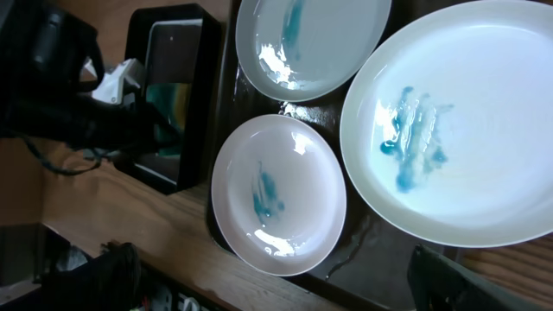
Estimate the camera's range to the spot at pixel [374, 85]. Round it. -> approximately 27 cm
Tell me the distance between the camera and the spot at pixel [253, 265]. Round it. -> approximately 33 cm
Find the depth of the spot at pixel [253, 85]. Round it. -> approximately 34 cm
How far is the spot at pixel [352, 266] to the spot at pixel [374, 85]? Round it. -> approximately 18 cm
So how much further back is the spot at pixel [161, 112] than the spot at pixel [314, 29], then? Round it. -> approximately 10 cm
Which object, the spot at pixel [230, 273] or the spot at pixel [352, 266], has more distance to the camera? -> the spot at pixel [230, 273]
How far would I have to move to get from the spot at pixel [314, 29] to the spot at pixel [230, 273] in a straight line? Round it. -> approximately 33 cm
